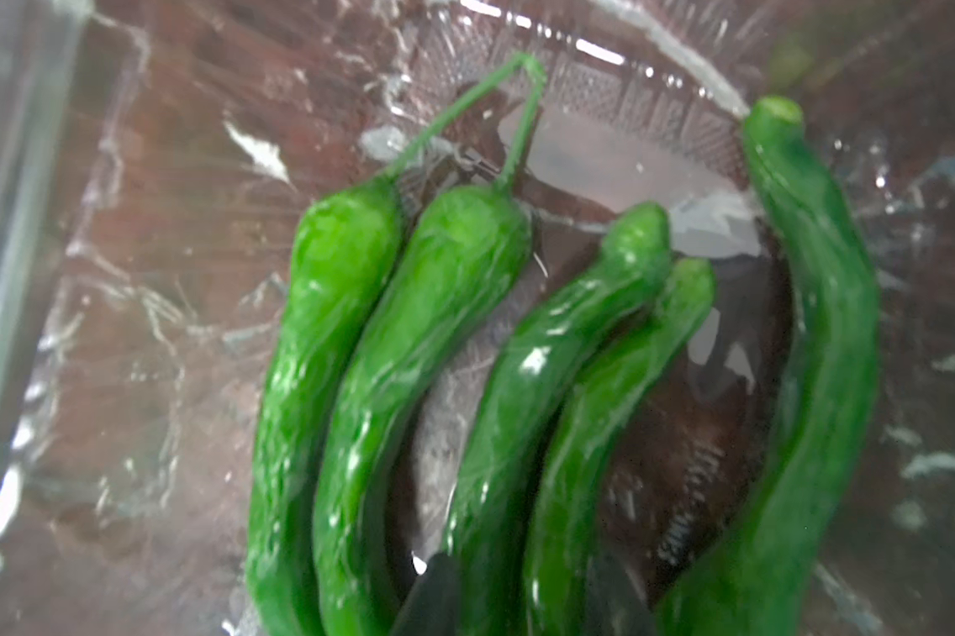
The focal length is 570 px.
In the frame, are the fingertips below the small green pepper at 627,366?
Yes.
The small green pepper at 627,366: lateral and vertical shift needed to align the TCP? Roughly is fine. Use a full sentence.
The in-plane displacement between the gripper axis and the small green pepper at 627,366 amounts to 0.02 m to the right and 0.03 m up.
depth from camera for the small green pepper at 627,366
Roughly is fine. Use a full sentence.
From the viewpoint of this photo, the small green pepper at 627,366 is 0.10 m away.
